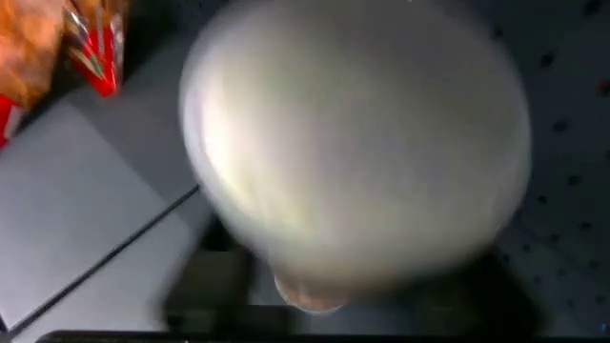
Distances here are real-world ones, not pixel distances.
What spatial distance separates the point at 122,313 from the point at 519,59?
29.4 centimetres

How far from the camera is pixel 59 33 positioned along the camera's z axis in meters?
0.275

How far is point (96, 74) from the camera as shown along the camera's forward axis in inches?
12.44

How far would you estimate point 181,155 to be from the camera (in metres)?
0.295

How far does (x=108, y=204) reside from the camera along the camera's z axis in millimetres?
267

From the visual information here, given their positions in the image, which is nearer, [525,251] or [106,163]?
[525,251]

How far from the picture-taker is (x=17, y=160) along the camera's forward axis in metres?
0.288

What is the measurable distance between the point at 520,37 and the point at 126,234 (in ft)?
0.965

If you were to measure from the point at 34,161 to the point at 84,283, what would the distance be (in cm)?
13.8

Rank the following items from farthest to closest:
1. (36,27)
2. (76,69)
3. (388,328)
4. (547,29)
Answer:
(76,69) → (36,27) → (388,328) → (547,29)

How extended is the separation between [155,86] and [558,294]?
0.415m

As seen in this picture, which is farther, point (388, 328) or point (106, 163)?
point (106, 163)

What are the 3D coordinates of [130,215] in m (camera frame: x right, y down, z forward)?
(-0.146, 0.032, 0.262)

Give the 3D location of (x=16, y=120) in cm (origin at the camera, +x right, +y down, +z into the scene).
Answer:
(-27.1, -5.5, 29.3)

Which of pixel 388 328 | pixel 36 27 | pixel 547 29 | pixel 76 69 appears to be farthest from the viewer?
pixel 76 69

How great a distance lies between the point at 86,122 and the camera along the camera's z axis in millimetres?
312

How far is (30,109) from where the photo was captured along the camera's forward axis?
0.988ft

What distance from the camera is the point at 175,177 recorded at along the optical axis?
0.926ft

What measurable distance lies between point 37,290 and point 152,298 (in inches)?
3.38

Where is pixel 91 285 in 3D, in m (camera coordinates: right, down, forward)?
(-0.158, 0.080, 0.233)

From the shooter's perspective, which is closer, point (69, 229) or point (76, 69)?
point (69, 229)

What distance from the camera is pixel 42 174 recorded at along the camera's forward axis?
0.281 metres

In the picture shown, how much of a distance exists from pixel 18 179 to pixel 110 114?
0.313ft
